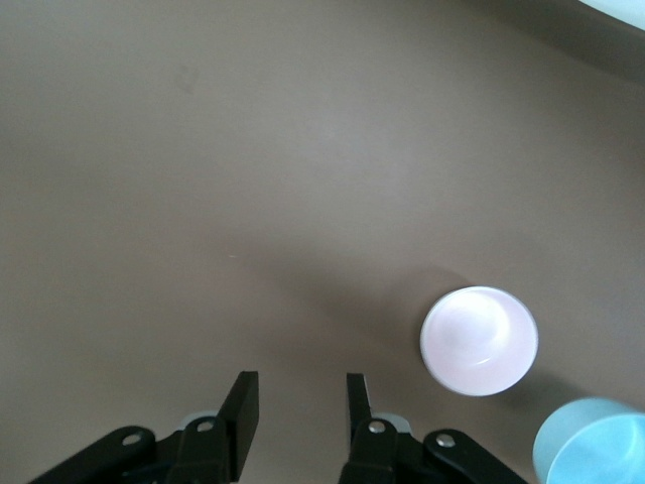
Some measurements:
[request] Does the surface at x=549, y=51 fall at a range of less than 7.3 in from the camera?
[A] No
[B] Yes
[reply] [A] No
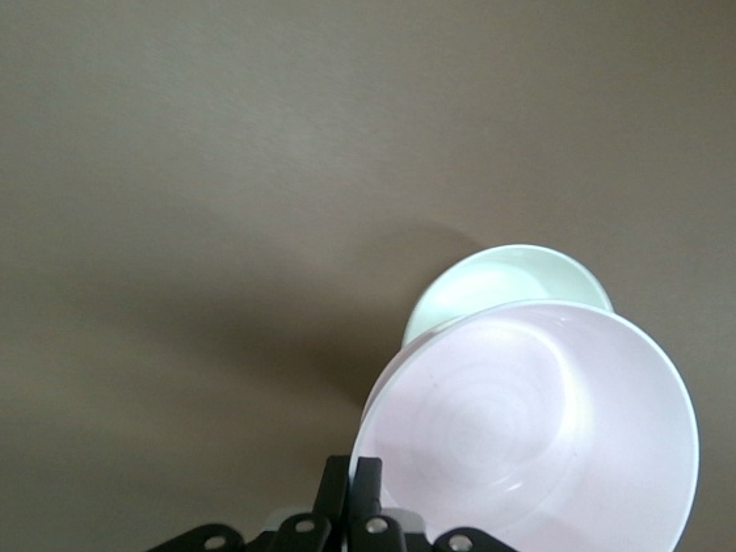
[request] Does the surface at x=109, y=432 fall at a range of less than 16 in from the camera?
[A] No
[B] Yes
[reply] [B] Yes
